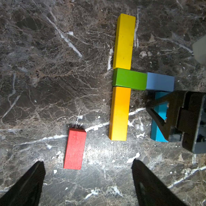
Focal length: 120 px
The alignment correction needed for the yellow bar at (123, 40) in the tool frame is 0.067 metres to the right and 0.083 metres up.
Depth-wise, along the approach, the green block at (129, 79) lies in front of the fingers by 0.139 metres.
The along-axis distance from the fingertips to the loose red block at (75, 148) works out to 0.076 metres.
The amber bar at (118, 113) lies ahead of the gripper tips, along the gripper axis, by 0.112 metres.
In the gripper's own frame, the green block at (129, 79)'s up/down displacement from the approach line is 0.025 metres up.
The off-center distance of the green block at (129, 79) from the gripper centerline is 0.077 metres to the right.
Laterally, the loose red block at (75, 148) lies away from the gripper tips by 0.019 metres to the left.
